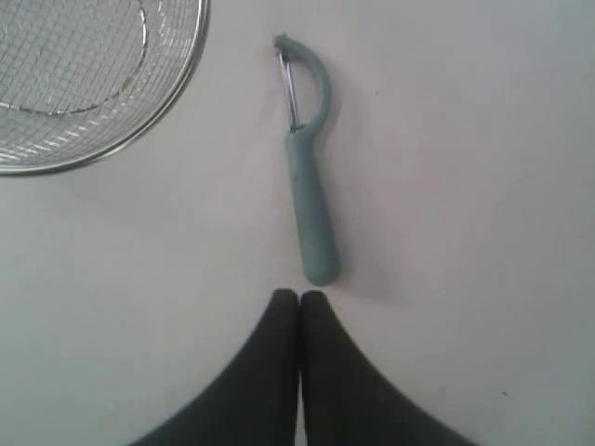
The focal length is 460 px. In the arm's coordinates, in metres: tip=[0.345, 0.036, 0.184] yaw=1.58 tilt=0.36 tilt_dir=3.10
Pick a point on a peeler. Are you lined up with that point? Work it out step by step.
Peeler: pixel (321, 262)
Spot straight below the gripper: (284, 253)
Gap right in the image: about 0.022 m
Gap up in the image: about -0.003 m
Image right, in the arm's axes = (cos(yaw), sin(yaw)) = (cos(1.58), sin(1.58)) = (-0.009, 1.000)
Image up, in the arm's axes = (-sin(yaw), cos(yaw)) = (-1.000, -0.009)
Move = gap right * image right + gap up * image up = 0.022 * (-0.009, 1.000) + (-0.003) * (-1.000, -0.009) = (0.003, 0.022) m
Goal = tip + move = (0.345, 0.036) + (0.003, 0.022) = (0.348, 0.058) m
Distance to move = sqrt(0.003^2 + 0.022^2) = 0.022 m
Lined up (within 0.02 m)? 0.022 >= 0.02, so no
